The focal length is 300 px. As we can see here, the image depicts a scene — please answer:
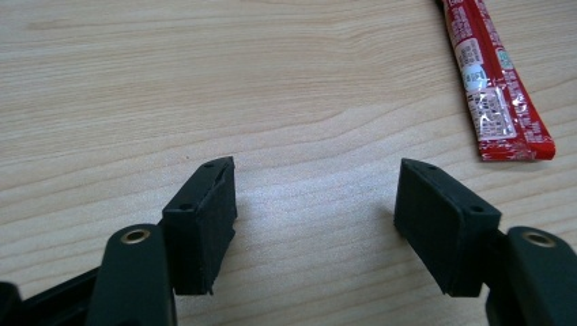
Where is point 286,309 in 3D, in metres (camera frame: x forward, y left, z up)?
(0.095, 0.001, -0.047)

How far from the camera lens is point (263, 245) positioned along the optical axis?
0.344ft

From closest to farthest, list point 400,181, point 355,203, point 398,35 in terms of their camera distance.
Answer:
point 400,181 < point 355,203 < point 398,35

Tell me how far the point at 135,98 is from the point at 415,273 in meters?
0.139

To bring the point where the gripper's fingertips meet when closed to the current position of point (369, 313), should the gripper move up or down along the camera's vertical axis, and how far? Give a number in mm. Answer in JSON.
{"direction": "down", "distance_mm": 41}

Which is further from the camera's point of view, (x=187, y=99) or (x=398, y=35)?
(x=398, y=35)

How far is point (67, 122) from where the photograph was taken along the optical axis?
0.426 feet

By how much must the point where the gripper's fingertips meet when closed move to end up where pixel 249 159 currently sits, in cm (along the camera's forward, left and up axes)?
(0.8, 2.6, 0.9)

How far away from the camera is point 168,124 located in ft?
0.426

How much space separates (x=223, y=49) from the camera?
6.06 inches

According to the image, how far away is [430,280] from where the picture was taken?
0.326 feet

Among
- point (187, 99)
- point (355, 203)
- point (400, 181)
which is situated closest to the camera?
point (400, 181)

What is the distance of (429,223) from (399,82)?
89 millimetres

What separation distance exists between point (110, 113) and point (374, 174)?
11.9cm

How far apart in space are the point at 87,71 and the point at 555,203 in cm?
21.4

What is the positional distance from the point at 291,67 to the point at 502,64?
9.7 cm

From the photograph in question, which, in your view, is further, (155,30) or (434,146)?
(155,30)

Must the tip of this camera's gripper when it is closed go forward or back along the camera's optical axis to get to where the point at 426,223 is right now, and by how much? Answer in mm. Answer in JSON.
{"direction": "back", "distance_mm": 36}

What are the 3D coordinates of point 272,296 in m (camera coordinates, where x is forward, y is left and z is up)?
(0.097, 0.005, -0.044)

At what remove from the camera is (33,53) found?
0.497 feet

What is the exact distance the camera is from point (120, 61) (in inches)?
5.87

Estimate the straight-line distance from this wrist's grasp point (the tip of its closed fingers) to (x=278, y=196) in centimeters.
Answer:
1.5

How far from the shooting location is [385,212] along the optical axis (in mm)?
111

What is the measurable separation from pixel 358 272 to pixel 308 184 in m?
0.037

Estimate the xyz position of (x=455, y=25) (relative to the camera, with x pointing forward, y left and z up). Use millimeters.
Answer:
(153, -87, 72)

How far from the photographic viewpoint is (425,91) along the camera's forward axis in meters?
0.141
